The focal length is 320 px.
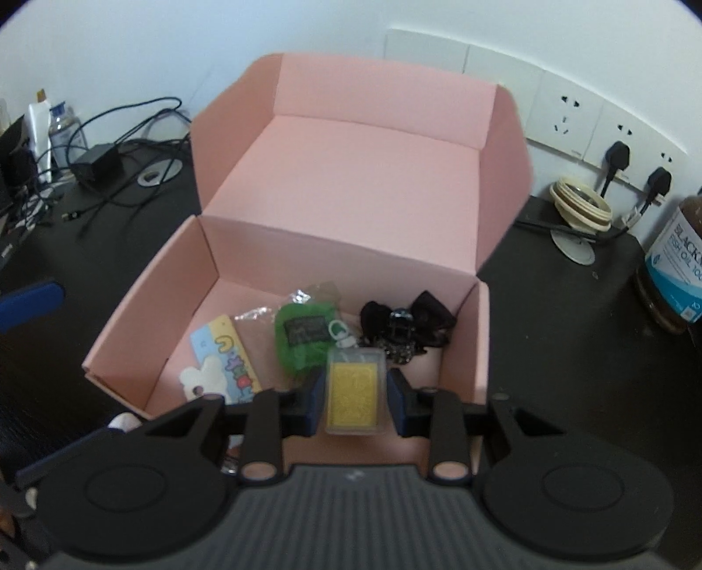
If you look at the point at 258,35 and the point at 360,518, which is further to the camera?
the point at 258,35

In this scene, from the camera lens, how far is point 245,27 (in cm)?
26.8

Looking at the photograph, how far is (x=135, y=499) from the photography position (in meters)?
0.041

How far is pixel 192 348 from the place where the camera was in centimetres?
18.6

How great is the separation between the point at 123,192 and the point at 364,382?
355 mm

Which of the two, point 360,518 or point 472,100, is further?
point 472,100

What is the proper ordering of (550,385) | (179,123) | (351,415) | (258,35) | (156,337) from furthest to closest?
(179,123) → (258,35) → (550,385) → (156,337) → (351,415)

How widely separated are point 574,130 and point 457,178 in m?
0.234

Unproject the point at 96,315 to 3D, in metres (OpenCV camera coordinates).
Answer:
(-0.199, 0.014, 0.195)

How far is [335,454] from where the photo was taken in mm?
156

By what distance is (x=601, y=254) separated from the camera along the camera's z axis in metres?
0.286

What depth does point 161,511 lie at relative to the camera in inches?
1.59

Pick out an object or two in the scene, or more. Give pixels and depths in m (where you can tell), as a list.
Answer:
- tape roll (579, 208): 0.286 m
- black hair clip (406, 327): 0.179 m
- fish oil bottle (678, 263)
- colourful sticker card (224, 360): 0.178 m
- open pink cardboard box (478, 351): 0.135 m
- gold card (354, 395): 0.132 m

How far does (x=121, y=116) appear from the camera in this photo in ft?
1.213

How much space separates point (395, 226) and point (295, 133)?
0.362ft

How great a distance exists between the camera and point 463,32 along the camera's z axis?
238mm

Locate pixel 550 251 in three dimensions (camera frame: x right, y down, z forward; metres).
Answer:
(0.197, -0.047, 0.278)

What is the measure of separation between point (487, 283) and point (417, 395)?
174 mm
